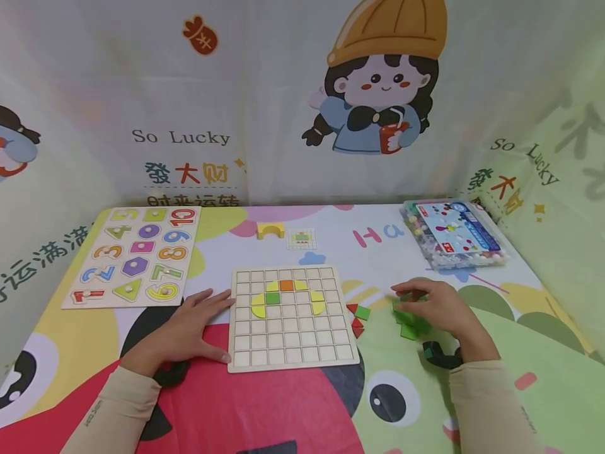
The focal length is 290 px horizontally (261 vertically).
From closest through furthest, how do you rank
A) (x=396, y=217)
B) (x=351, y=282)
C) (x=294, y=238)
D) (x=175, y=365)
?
(x=175, y=365)
(x=351, y=282)
(x=294, y=238)
(x=396, y=217)

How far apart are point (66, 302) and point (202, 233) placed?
0.29 m

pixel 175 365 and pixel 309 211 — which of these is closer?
pixel 175 365

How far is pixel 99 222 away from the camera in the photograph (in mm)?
674

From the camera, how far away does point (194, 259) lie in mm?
620

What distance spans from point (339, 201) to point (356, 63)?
1.205 feet

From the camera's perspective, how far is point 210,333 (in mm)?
519

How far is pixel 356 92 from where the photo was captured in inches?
23.40

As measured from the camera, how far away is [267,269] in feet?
2.02

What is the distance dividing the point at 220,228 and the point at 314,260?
241mm

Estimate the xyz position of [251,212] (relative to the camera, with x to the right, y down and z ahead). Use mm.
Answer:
(-134, -41, 746)

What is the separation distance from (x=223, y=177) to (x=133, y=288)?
0.35 m

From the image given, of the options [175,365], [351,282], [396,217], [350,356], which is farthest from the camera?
[396,217]

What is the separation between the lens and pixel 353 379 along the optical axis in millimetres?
479

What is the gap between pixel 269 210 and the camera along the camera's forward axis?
0.77 metres

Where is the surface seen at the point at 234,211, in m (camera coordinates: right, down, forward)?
(-0.174, -0.044, 0.734)

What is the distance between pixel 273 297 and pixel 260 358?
0.12 metres

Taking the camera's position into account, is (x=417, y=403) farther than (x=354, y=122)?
No

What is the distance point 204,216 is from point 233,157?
0.579 ft

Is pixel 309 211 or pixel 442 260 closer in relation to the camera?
pixel 442 260

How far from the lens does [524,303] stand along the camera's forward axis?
607 mm

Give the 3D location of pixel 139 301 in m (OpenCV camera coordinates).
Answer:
(-0.313, 0.158, 0.539)

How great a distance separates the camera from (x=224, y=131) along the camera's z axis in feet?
2.09
